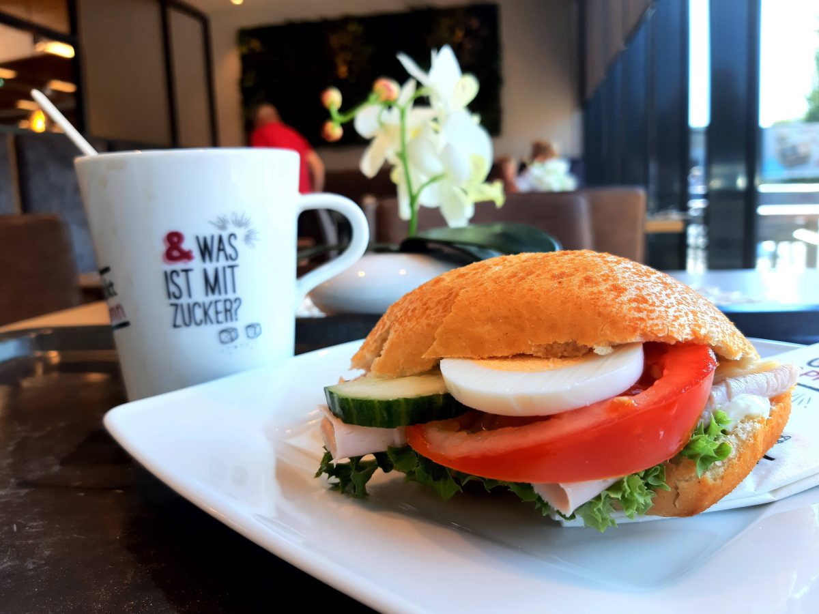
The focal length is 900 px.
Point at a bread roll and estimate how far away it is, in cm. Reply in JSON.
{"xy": [542, 312], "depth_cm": 24.4}
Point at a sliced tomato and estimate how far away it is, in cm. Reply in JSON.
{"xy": [583, 429], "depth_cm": 22.3}
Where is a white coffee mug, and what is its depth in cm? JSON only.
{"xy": [202, 258], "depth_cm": 32.5}
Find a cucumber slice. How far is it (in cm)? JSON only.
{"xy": [393, 401], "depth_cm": 24.1}
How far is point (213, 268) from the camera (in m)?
0.327
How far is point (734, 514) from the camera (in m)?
0.237
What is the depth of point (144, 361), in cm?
33.7
